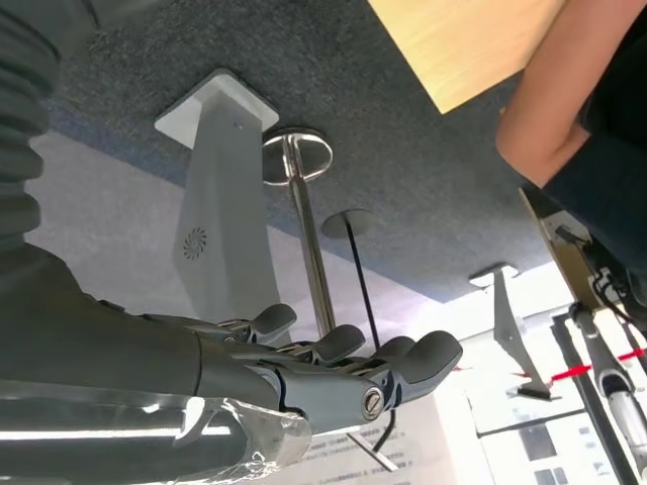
Who's farther from the camera here, the spot at [274, 177] or the spot at [233, 303]? The spot at [274, 177].
Compare the depth of the spot at [406, 315] and the spot at [426, 137]. Which is farther? The spot at [406, 315].
camera to the spot at [424, 405] distance pls
Round it. 5.2m.
The spot at [143, 40] or the spot at [511, 197], which one's closer? The spot at [143, 40].
What's the length of the vector from the spot at [274, 177] to the spot at [511, 197]? Round it. 1.4m.
